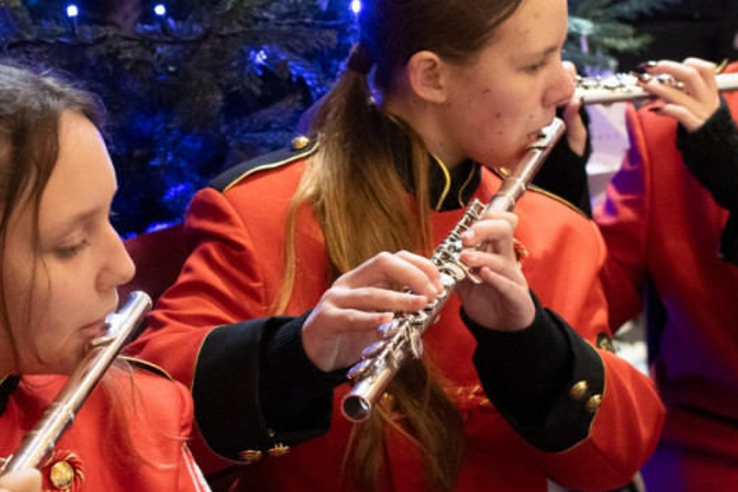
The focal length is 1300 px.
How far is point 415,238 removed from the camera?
1.71 m

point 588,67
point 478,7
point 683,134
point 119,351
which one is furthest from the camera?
point 588,67

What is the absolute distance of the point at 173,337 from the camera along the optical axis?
5.23 feet

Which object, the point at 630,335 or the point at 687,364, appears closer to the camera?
the point at 687,364

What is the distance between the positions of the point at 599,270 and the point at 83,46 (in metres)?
0.82

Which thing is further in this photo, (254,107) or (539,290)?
(254,107)

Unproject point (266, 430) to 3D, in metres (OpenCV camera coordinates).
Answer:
(-0.12, 0.21, 1.51)

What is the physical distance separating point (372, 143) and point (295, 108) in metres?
0.46

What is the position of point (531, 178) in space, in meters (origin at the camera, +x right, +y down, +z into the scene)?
(0.22, -0.09, 1.79)

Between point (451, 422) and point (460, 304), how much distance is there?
15 cm

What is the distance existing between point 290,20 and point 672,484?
0.96m

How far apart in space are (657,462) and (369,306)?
99cm

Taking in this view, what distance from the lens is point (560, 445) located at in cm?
158

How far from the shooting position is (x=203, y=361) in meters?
1.54

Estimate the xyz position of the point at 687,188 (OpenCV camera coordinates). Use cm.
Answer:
(52, -9, 213)

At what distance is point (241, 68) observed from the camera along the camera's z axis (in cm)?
199

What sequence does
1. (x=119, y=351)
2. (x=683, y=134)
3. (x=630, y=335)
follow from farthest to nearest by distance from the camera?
(x=630, y=335) > (x=683, y=134) > (x=119, y=351)

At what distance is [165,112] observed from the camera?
6.81ft

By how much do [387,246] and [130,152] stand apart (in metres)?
0.61

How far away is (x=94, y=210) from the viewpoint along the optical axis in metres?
1.28

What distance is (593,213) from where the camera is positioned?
2.34m

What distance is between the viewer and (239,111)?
7.29 feet
